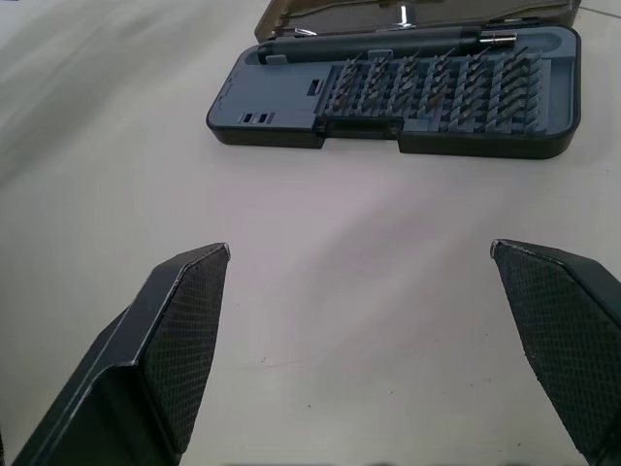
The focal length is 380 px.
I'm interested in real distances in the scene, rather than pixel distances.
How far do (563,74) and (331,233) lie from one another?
138 mm

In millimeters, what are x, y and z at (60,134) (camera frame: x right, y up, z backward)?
(-195, 78, -302)

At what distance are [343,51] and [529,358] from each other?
20.6 centimetres

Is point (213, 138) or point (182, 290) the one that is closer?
point (182, 290)

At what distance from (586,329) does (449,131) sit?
5.32 inches

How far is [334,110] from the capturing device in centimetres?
21.6

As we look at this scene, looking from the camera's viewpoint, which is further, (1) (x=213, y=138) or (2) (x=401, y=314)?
(1) (x=213, y=138)

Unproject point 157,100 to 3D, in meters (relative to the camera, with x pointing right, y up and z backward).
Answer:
(-0.111, 0.099, -0.286)

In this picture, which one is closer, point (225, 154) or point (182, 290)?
point (182, 290)

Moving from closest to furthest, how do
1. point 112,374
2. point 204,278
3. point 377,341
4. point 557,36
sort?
point 112,374 → point 204,278 → point 377,341 → point 557,36

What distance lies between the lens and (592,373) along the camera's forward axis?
6.5 cm

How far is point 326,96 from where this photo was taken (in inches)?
8.82

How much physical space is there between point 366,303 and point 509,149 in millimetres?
98

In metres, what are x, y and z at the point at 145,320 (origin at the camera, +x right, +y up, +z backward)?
(-0.026, -0.015, -0.063)

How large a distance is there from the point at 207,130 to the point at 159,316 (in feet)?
0.688

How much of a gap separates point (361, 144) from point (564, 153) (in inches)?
3.76

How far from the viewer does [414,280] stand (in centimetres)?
15.5

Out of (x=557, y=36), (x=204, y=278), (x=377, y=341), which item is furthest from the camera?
(x=557, y=36)

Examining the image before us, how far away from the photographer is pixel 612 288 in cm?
6.8

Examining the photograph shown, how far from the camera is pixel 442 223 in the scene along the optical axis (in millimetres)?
168

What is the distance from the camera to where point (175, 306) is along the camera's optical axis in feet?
0.222

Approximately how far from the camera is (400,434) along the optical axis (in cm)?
12.4

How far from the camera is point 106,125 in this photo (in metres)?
0.289
